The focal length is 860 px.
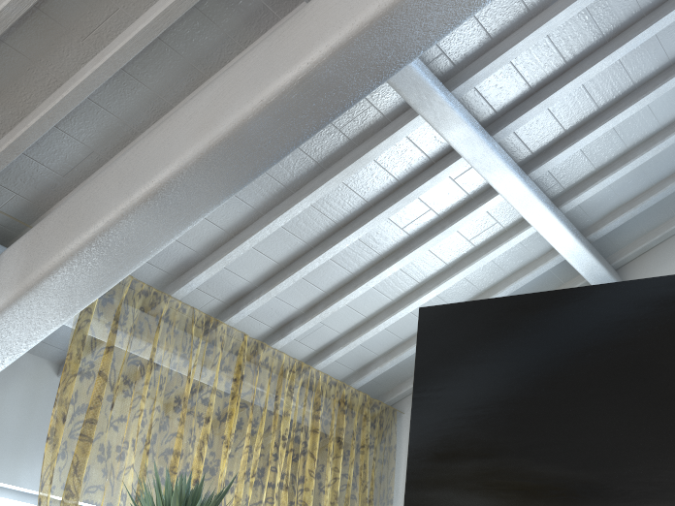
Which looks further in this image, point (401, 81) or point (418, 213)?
point (418, 213)

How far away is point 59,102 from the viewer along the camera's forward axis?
11.4ft

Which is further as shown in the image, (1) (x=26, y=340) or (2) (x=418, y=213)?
(2) (x=418, y=213)

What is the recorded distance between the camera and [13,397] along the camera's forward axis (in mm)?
4645

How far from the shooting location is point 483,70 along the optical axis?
155 inches

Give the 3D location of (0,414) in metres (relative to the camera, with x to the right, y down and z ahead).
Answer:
(-1.78, 0.85, 4.57)

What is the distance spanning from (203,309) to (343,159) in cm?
129

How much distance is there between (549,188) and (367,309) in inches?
51.9

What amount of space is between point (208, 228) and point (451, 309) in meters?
1.28

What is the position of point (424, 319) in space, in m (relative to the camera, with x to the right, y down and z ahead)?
(0.43, 0.33, 4.26)

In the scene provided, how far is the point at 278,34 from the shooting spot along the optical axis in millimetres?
3165

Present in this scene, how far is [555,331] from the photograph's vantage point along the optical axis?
382cm

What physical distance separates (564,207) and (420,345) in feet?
4.42

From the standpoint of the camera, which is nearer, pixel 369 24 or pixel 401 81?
pixel 369 24

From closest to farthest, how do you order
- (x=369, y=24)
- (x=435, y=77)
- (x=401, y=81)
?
(x=369, y=24)
(x=401, y=81)
(x=435, y=77)

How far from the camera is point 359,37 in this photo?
2.96 m

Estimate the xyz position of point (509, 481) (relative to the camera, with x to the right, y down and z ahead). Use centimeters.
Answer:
(73, 96, 368)

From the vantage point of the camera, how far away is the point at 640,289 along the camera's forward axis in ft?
12.0

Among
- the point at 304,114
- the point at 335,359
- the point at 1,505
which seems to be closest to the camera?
the point at 304,114

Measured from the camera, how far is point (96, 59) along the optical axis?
11.2 ft

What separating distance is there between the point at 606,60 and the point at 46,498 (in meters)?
10.1

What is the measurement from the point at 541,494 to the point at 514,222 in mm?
1861

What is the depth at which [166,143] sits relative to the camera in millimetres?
3308
